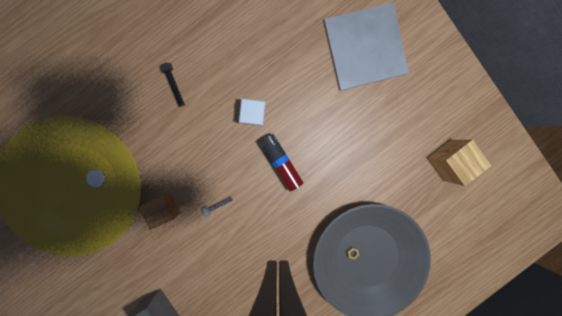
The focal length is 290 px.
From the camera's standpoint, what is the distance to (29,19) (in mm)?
330

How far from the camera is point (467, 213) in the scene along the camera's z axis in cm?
37.1

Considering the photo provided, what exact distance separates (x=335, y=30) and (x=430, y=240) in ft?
0.953

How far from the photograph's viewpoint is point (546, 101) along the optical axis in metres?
0.596

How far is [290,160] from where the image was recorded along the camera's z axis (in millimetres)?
356

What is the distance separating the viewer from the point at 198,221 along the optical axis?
356 mm

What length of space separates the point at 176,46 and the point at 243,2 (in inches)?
3.76

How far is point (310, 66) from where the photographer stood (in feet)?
1.144

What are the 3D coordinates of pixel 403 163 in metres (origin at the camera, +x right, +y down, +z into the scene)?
(0.155, 0.007, 0.363)

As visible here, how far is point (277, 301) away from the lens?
368 mm

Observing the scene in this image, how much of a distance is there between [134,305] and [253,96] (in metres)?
0.299

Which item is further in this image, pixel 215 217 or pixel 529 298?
pixel 529 298

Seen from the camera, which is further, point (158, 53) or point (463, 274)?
point (463, 274)

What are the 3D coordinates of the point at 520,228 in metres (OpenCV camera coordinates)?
(0.314, 0.093, 0.376)

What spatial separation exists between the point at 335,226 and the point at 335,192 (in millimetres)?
42

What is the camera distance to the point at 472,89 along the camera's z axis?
1.182 ft
